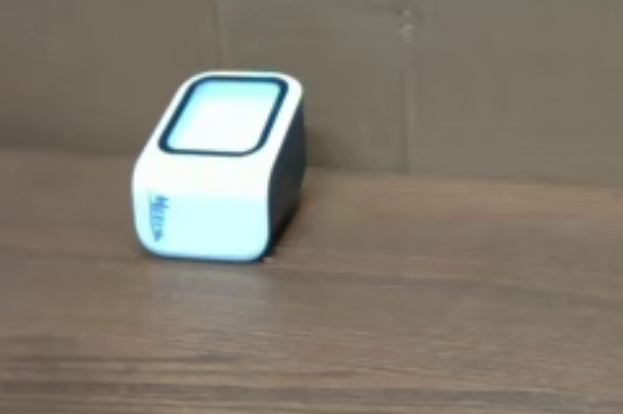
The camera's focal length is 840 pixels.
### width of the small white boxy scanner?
11.1 cm

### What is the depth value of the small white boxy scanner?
52.0 cm

